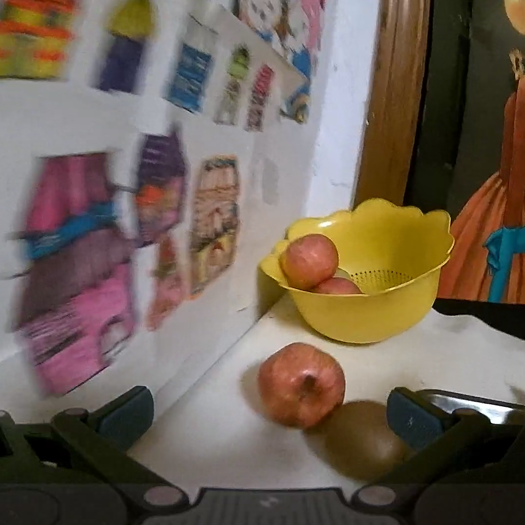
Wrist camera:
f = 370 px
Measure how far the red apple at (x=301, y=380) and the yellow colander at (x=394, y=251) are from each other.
~28.5 centimetres.
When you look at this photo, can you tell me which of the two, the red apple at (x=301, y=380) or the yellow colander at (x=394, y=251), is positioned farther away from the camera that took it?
The yellow colander.
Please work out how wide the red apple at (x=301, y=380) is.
~6.2 centimetres.
